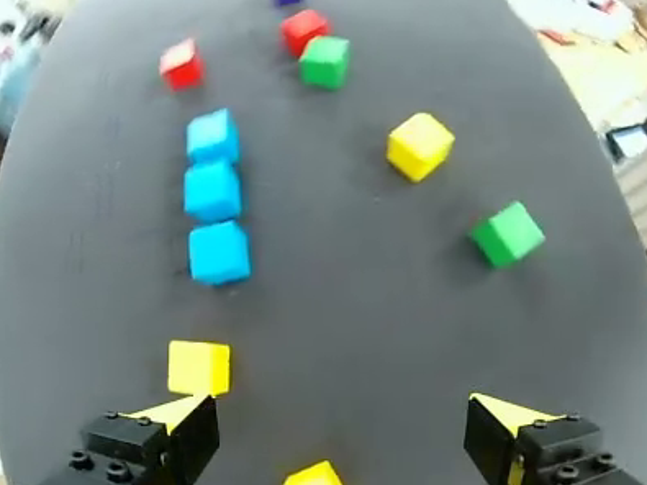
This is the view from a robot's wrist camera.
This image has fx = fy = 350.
> i need the depth for the spot at column 502, row 348
1) 7.3cm
2) 12.1cm
3) 20.3cm
4) 33.9cm
3
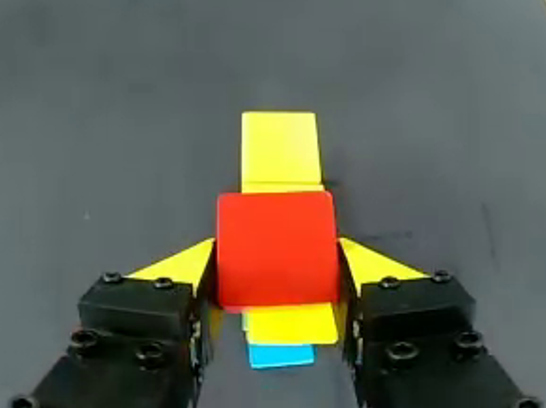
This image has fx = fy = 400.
> i need the depth for the spot at column 325, row 271
1) 2.8cm
2) 1.4cm
3) 5.4cm
4) 10.5cm
4
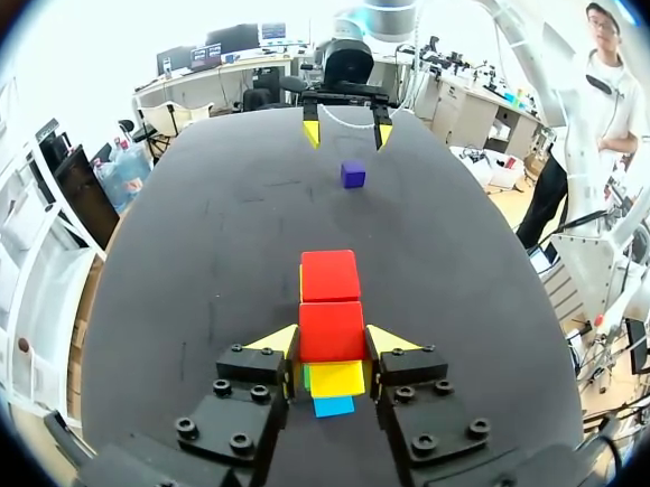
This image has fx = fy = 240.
> i need the depth for the spot at column 164, row 204
1) 33.3cm
2) 17.7cm
3) 62.8cm
1
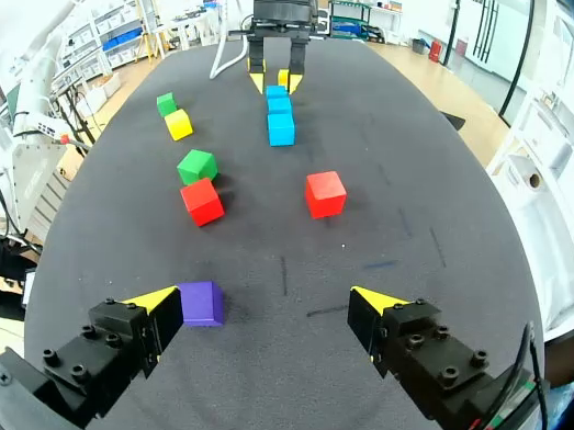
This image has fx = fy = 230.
> i need the depth for the purple cube at pixel column 201, row 304
1) 9.3cm
2) 6.0cm
3) 14.6cm
4) 22.9cm
3
